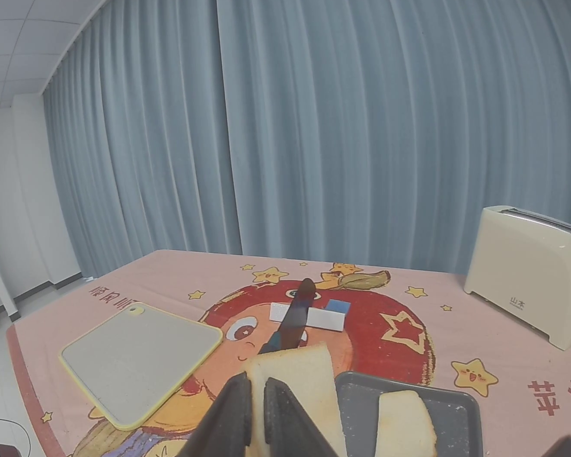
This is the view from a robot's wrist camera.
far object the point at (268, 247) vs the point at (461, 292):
point at (268, 247)
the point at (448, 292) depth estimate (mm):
365
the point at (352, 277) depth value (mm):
460
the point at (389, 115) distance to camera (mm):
818
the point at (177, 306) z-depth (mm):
384
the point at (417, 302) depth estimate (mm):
347
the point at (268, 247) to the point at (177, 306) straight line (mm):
811
